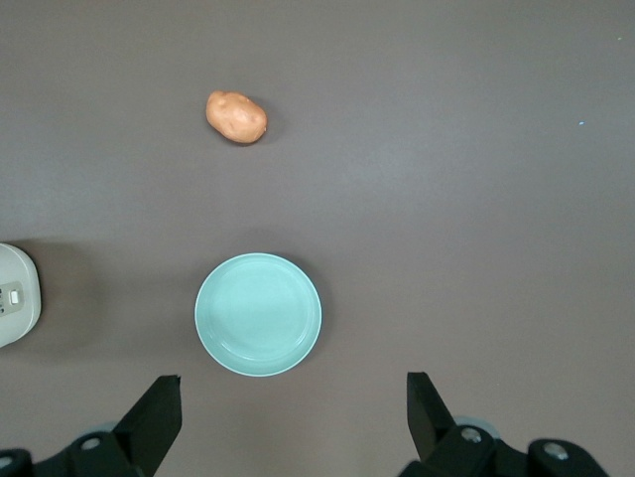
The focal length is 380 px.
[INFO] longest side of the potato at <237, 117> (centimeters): 9.3
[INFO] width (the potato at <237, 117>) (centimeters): 6.6
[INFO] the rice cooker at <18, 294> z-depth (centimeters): 55.3
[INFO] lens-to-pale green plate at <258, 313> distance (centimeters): 61.9
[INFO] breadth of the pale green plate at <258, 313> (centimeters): 20.0
